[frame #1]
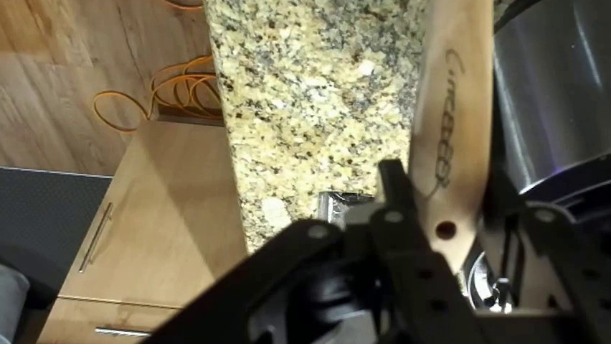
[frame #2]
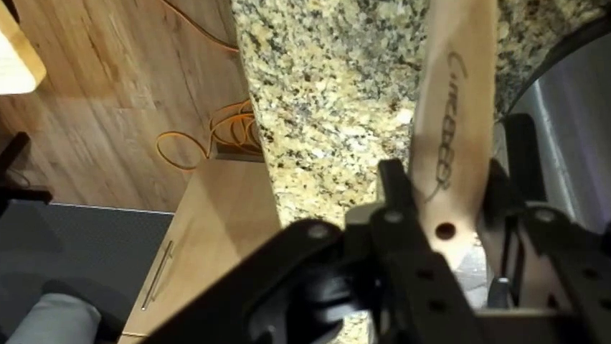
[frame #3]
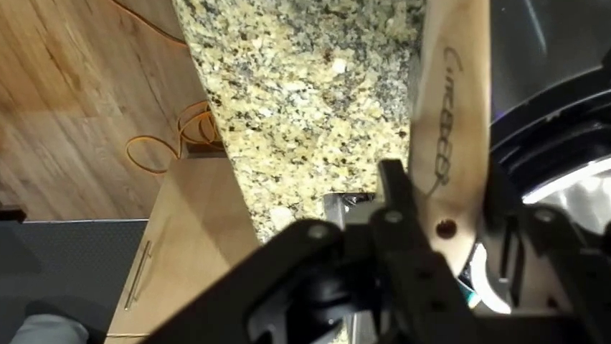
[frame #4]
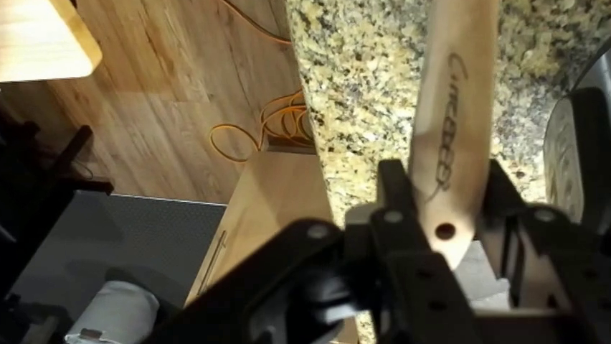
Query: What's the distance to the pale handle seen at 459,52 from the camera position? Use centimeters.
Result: 13.9 centimeters
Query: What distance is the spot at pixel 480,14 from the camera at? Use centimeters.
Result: 13.9 centimeters
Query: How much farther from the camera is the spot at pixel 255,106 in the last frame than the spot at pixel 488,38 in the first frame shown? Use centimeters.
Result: 163.4 centimeters
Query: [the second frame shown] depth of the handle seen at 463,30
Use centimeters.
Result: 14.2 centimeters
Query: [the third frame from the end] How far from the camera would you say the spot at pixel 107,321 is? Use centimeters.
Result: 325.5 centimeters
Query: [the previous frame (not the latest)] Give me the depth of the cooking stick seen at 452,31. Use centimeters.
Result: 14.4 centimeters
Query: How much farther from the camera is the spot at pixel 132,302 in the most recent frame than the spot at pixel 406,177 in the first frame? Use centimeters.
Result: 300.1 centimeters
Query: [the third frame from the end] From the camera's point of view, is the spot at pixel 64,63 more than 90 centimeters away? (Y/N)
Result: Y
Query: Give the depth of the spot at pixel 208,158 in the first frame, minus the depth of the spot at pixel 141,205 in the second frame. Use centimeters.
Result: -61.0 centimeters
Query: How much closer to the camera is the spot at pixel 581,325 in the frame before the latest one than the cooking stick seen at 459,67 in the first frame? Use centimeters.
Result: 5.9 centimeters
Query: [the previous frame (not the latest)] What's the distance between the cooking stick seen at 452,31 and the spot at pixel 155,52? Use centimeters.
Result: 156.2 centimeters
